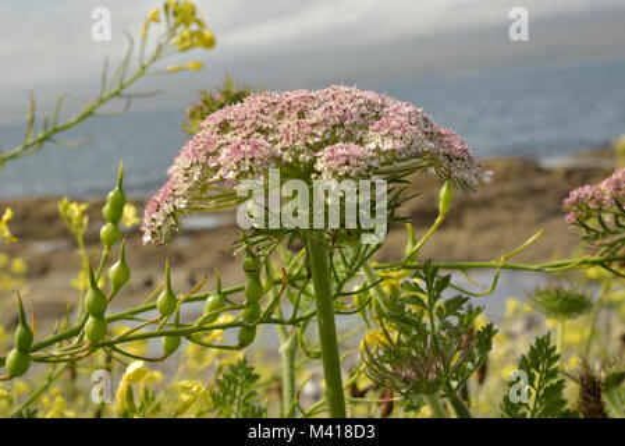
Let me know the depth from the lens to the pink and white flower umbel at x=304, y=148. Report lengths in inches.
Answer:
Approximately 9.5 in.
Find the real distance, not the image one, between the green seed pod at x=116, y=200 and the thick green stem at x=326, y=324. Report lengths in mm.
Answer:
They're about 62 mm apart.
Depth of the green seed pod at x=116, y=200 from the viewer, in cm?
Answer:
Maybe 24.8 cm.
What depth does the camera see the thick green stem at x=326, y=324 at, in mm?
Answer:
Roughly 251 mm.
